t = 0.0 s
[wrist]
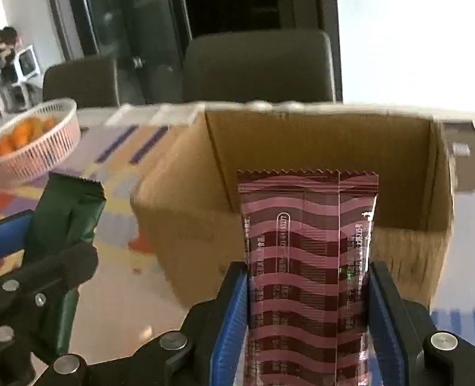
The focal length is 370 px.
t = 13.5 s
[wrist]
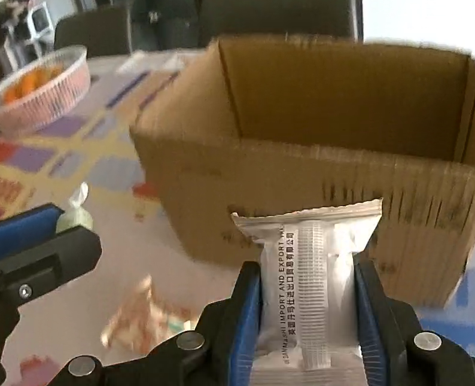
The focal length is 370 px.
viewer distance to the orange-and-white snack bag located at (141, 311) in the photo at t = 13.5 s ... 268 millimetres
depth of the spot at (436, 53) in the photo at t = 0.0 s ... 1155 millimetres
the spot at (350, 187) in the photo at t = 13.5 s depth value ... 188 millimetres
